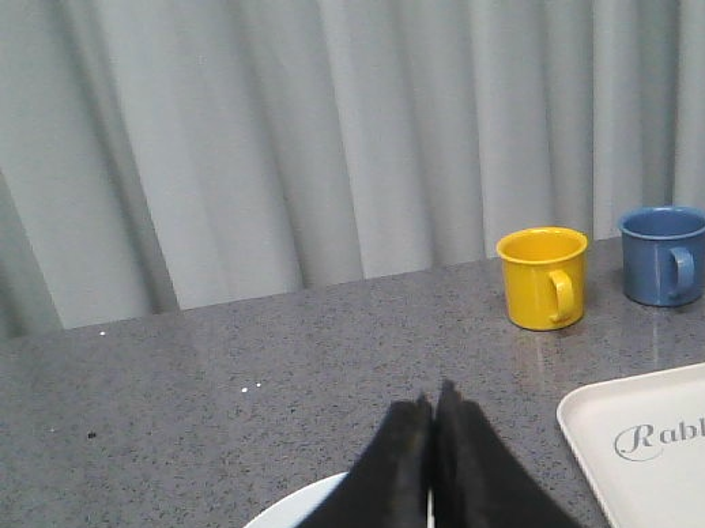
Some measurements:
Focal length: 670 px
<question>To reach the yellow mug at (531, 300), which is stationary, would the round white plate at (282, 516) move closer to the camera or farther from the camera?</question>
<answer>farther</answer>
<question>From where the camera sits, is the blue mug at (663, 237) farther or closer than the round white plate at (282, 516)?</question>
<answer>farther</answer>
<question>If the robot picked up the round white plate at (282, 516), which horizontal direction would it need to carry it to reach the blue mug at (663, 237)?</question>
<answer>right</answer>
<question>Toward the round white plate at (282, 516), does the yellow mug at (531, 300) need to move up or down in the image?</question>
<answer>down</answer>
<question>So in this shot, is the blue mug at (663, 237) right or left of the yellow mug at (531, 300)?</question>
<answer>right</answer>
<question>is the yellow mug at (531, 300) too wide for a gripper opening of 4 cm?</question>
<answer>yes</answer>
